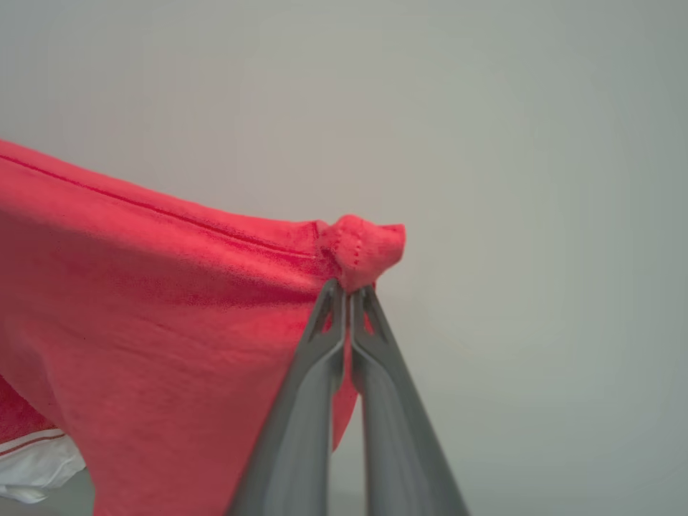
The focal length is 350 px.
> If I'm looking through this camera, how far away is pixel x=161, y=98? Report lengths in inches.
9.3 in
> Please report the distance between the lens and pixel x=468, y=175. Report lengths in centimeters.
22.7 cm
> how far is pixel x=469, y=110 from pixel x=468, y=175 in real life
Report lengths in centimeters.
4.1 cm
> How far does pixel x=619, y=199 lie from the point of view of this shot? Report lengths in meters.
0.217 m
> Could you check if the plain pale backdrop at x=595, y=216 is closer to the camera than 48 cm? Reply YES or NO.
YES
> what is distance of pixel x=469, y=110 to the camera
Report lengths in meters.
0.204 m
